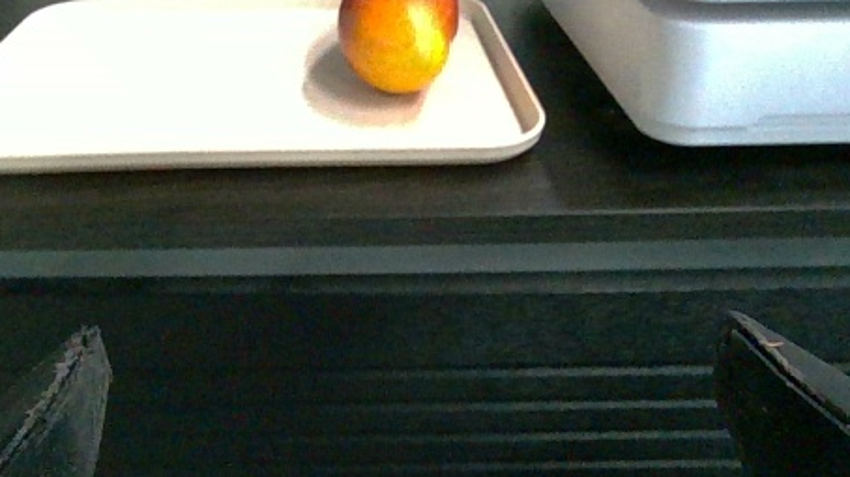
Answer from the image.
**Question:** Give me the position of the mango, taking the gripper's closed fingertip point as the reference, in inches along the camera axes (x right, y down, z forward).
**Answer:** (0.8, -3.7, 10.8)

